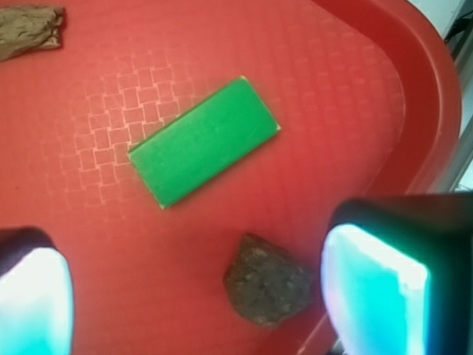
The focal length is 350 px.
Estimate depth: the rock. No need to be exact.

about 5 in

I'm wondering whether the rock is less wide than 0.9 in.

no

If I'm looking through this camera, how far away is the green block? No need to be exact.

about 6 in

